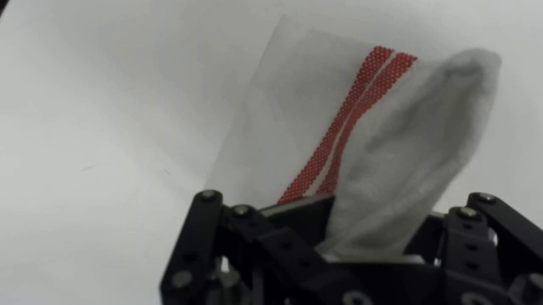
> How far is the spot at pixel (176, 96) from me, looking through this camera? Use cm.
26.3
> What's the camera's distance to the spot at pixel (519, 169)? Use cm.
26.7
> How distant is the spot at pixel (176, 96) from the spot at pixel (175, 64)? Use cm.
2.7
